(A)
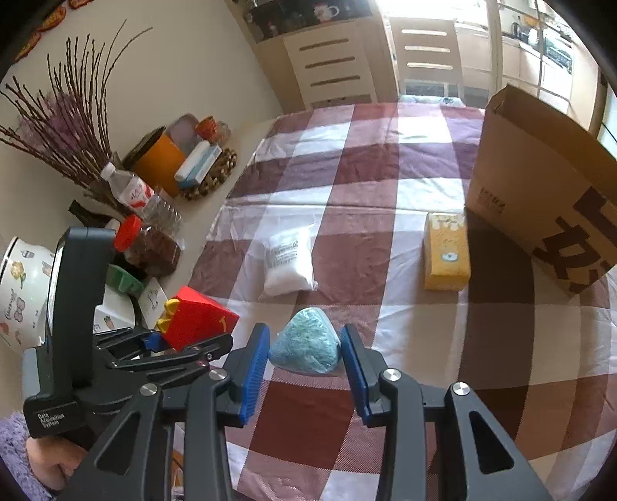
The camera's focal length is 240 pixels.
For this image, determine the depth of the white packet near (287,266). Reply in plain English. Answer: Its depth is about 0.290 meters.
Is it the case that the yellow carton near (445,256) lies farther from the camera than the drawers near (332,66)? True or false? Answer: false
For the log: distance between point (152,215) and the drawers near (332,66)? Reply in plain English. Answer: Roughly 1.035 meters in a straight line.
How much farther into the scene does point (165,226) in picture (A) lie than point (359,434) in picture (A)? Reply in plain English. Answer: Depth difference is 0.235 meters.
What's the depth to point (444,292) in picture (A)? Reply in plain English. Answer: The camera is 0.246 meters from point (444,292) in picture (A).
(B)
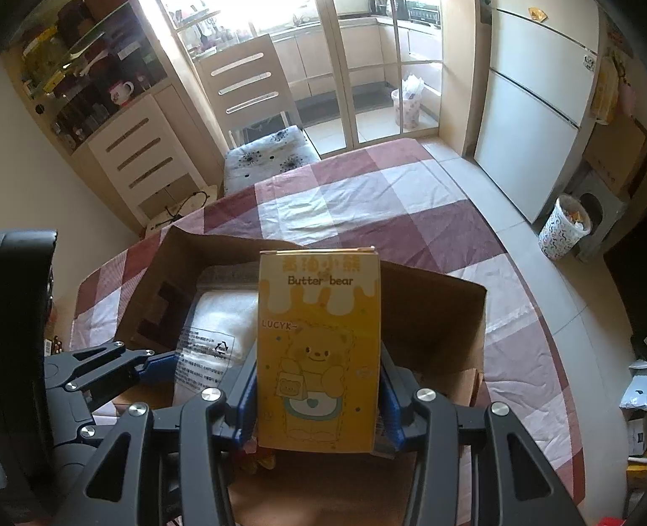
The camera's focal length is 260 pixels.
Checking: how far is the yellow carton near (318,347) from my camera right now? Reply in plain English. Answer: That's 0.090 meters.
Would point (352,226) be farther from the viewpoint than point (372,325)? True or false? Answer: true
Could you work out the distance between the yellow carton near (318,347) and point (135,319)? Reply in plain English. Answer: Best guess: 0.163 meters.
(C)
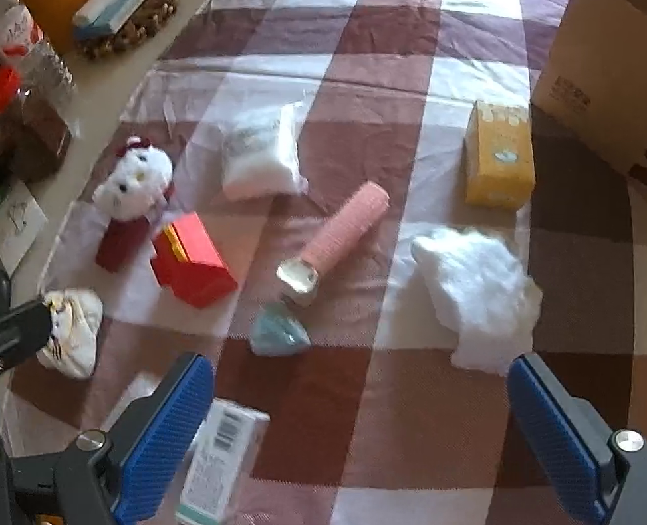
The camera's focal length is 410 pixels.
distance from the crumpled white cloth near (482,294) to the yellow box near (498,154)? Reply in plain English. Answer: Looks like 0.111 meters.
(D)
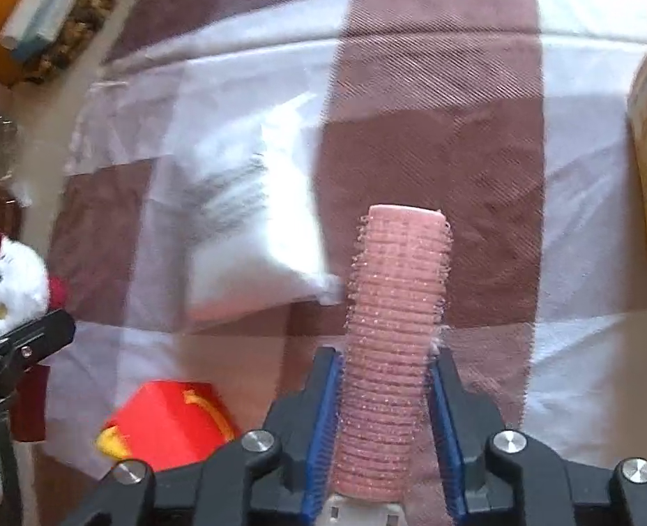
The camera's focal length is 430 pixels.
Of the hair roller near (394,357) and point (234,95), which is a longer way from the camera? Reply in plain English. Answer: Point (234,95) is more distant.
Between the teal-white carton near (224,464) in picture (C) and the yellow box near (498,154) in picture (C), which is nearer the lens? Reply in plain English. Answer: The teal-white carton, I think.
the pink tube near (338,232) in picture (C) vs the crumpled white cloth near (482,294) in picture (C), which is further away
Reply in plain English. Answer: I think the pink tube.
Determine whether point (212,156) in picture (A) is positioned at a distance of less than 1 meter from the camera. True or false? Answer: true
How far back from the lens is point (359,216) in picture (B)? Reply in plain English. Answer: It's about 0.364 meters away.
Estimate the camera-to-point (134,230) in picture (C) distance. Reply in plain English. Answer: Close to 0.323 meters.
